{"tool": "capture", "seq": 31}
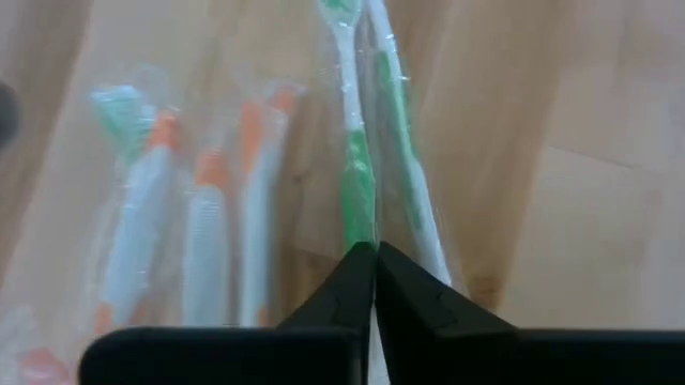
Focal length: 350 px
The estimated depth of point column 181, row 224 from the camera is 12.5 centimeters.
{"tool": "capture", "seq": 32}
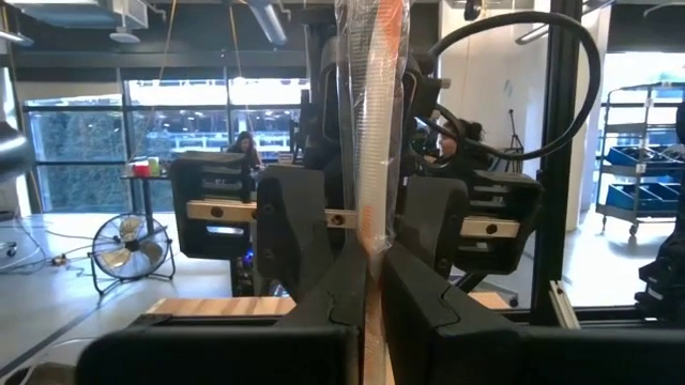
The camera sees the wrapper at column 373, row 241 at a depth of 9.8 centimeters.
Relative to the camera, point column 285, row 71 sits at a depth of 435.6 centimeters.
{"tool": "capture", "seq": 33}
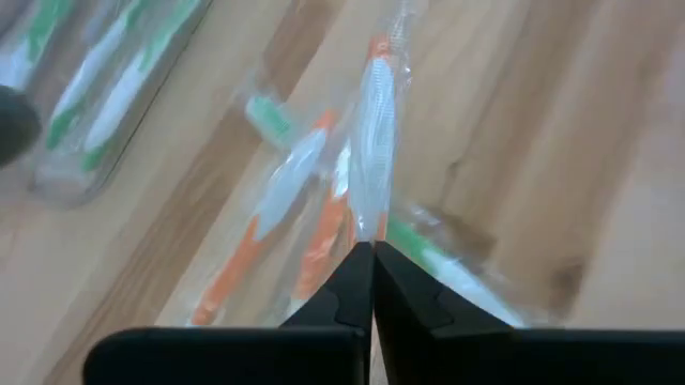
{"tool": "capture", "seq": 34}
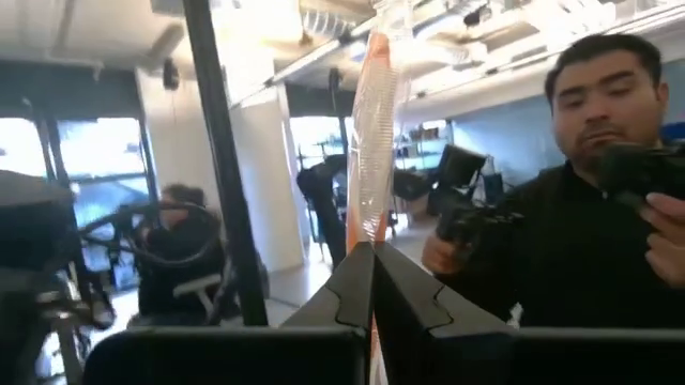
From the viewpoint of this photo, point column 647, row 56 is 52.4 centimeters away.
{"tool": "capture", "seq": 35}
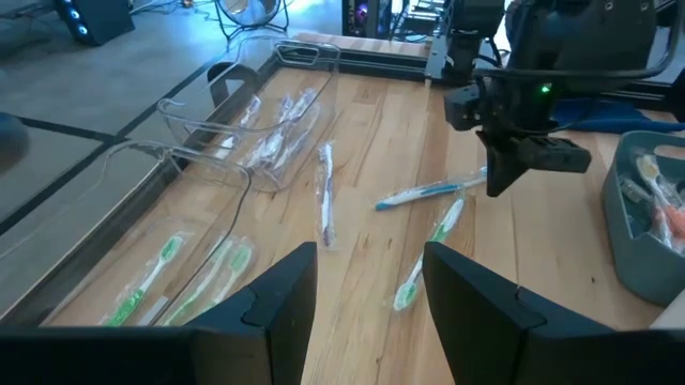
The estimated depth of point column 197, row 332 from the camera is 3.4 centimeters.
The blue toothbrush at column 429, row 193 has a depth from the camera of 45.3 centimeters.
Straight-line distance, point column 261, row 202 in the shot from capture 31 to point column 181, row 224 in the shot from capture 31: 3.1 centimeters.
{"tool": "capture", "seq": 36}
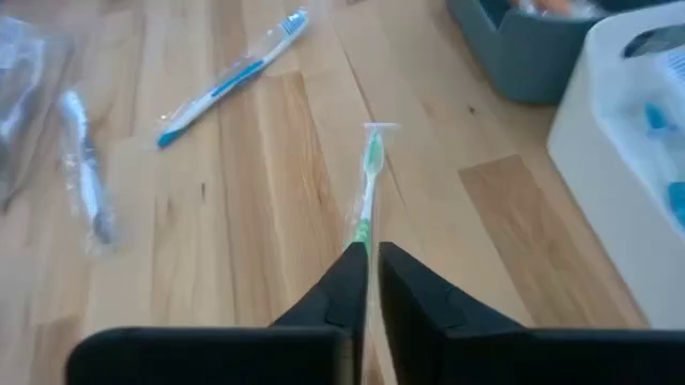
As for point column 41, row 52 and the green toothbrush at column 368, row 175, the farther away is point column 41, row 52.
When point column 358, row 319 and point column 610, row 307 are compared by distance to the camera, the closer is point column 358, row 319.
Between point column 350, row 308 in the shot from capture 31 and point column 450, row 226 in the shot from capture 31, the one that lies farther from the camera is point column 450, row 226 in the shot from capture 31.
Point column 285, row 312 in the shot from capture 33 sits 16.7 centimeters from the camera.
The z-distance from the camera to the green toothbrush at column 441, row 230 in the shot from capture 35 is 41.0 centimeters.
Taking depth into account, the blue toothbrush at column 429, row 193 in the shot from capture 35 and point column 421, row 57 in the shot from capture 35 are 40.1 centimeters apart.
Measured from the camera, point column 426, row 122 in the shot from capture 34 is 502.8 centimeters away.
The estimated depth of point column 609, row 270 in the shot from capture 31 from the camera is 11.9 centimeters.
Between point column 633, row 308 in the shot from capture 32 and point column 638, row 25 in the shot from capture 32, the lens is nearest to point column 633, row 308 in the shot from capture 32.
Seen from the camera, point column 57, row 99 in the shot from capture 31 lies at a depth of 13.2 centimeters.
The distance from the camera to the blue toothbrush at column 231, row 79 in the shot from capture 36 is 31.7 centimeters.
